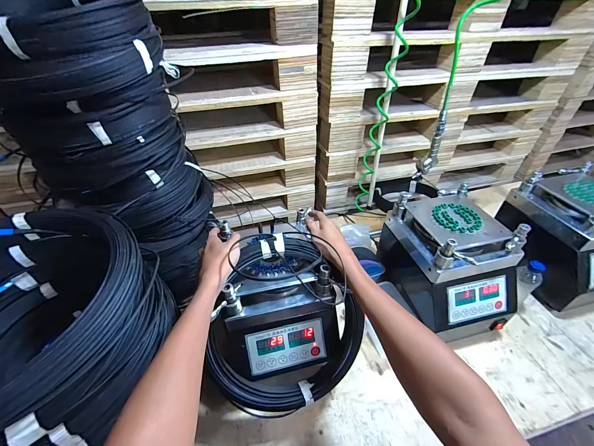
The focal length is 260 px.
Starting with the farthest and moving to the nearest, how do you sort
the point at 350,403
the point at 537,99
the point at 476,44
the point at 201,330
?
the point at 537,99, the point at 476,44, the point at 350,403, the point at 201,330

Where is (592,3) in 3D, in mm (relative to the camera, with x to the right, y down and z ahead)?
(987, -733, 875)

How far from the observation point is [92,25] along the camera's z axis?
417 mm

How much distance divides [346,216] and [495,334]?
57.8 centimetres

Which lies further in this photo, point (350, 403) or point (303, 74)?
point (303, 74)

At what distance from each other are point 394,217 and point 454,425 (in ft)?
1.60

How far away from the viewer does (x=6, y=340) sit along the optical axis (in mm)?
445

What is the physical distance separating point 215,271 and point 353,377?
17.14 inches

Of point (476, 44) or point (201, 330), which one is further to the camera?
point (476, 44)

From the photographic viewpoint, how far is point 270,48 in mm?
760

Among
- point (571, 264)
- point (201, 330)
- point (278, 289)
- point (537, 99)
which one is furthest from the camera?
point (537, 99)

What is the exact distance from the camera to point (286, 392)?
19.17 inches

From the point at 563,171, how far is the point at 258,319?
3.234 feet

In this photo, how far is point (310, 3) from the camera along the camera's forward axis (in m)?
0.71

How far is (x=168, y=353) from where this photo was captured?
0.29 metres

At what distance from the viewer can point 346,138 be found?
0.97 m

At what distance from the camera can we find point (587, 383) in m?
0.60

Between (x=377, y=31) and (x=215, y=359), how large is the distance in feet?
3.14

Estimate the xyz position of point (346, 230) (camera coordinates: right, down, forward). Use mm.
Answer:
(144, 22, 767)

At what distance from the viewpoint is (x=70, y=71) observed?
42.3 centimetres

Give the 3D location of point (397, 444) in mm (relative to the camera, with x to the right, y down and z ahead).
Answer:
(199, 437, 519)

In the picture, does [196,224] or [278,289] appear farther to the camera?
[196,224]

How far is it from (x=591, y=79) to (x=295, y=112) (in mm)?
1220
